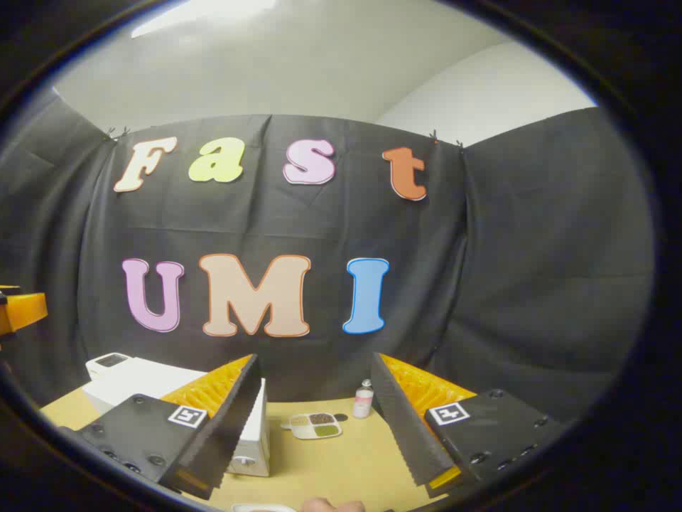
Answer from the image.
distance from camera to point (397, 125)? No need to be exact. Answer in a sentence.
Answer:
The camera sees point (397, 125) at a depth of 2.03 metres.
distance from camera to point (224, 393)? No need to be exact. Answer in a sentence.
Answer:
The camera sees point (224, 393) at a depth of 0.09 metres.
distance from camera to point (362, 89)? No need to be exact. Answer in a sentence.
Answer:
The camera sees point (362, 89) at a depth of 1.83 metres.
